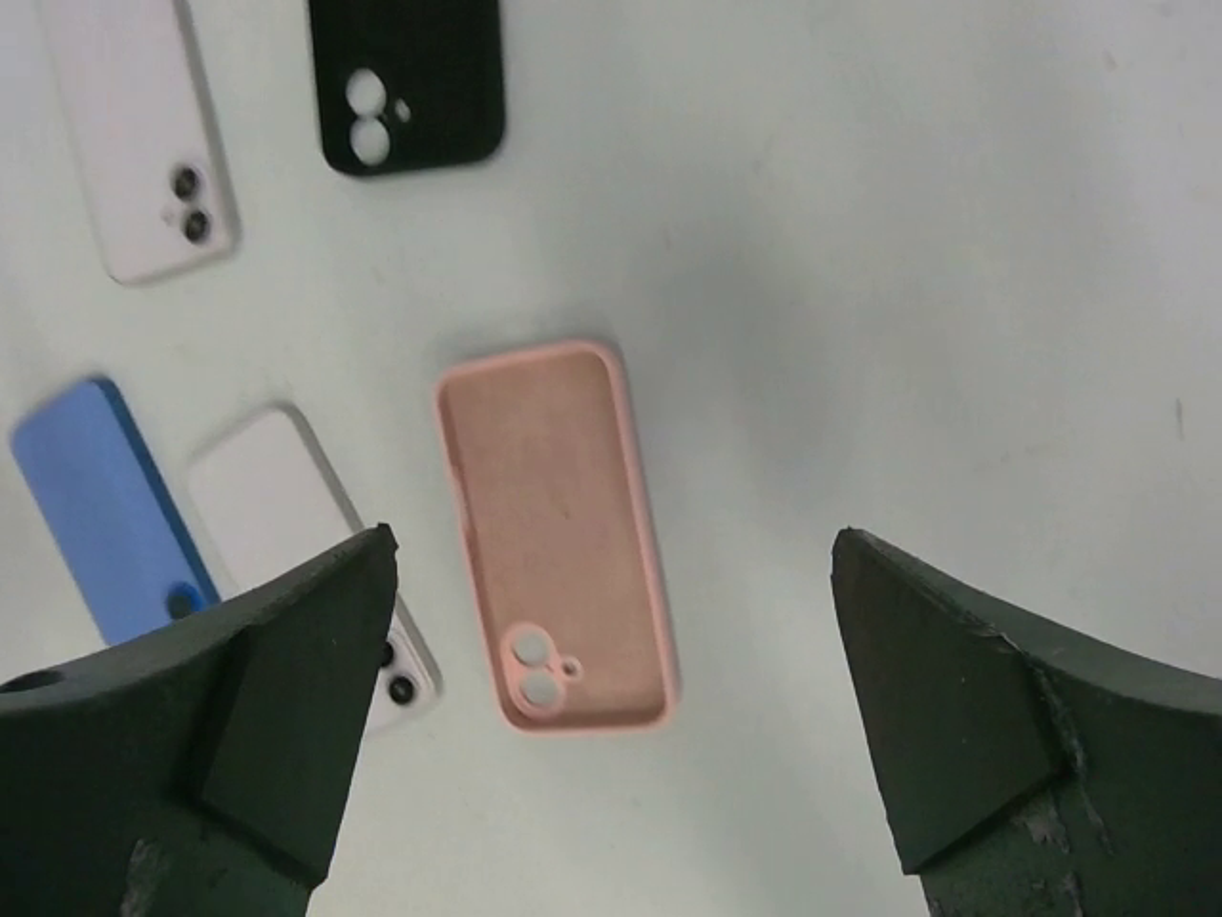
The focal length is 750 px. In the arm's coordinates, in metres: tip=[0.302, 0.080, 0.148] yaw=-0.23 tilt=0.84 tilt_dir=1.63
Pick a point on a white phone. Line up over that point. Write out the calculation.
White phone: pixel (128, 75)
Spot straight below the gripper: (729, 475)
Gap right in the picture ≈ -0.258 m
Gap up in the picture ≈ 0.171 m
Picture right, in the arm's axes = (cos(yaw), sin(yaw)) = (cos(-0.23), sin(-0.23)) = (0.974, -0.228)
Picture up, in the arm's axes = (-sin(yaw), cos(yaw)) = (0.228, 0.974)
Move = gap right · picture right + gap up · picture up = -0.258 · (0.974, -0.228) + 0.171 · (0.228, 0.974) = (-0.212, 0.225) m
Target = tip + move = (0.302, 0.080) + (-0.212, 0.225) = (0.090, 0.305) m
Distance to move = √((-0.212)² + 0.225²) = 0.309 m
Already lined up (within 0.02 m)? 0.309 ≥ 0.02, so no
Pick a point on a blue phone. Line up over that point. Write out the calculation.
Blue phone: pixel (83, 457)
Spot straight below the gripper: (729, 475)
Gap right in the picture ≈ -0.304 m
Gap up in the picture ≈ 0.003 m
Picture right, in the arm's axes = (cos(yaw), sin(yaw)) = (cos(-0.23), sin(-0.23)) = (0.974, -0.228)
Picture up, in the arm's axes = (-sin(yaw), cos(yaw)) = (0.228, 0.974)
Move = gap right · picture right + gap up · picture up = -0.304 · (0.974, -0.228) + 0.003 · (0.228, 0.974) = (-0.295, 0.072) m
Target = tip + move = (0.302, 0.080) + (-0.295, 0.072) = (0.007, 0.152) m
Distance to move = √((-0.295)² + 0.072²) = 0.304 m
Already lined up (within 0.02 m)? 0.304 ≥ 0.02, so no
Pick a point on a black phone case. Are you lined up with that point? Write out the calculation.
Black phone case: pixel (434, 48)
Spot straight below the gripper: (729, 475)
Gap right in the picture ≈ -0.107 m
Gap up in the picture ≈ 0.160 m
Picture right, in the arm's axes = (cos(yaw), sin(yaw)) = (cos(-0.23), sin(-0.23)) = (0.974, -0.228)
Picture up, in the arm's axes = (-sin(yaw), cos(yaw)) = (0.228, 0.974)
Move = gap right · picture right + gap up · picture up = -0.107 · (0.974, -0.228) + 0.160 · (0.228, 0.974) = (-0.068, 0.180) m
Target = tip + move = (0.302, 0.080) + (-0.068, 0.180) = (0.234, 0.260) m
Distance to move = √((-0.068)² + 0.180²) = 0.192 m
Lined up (within 0.02 m)? 0.192 ≥ 0.02, so no
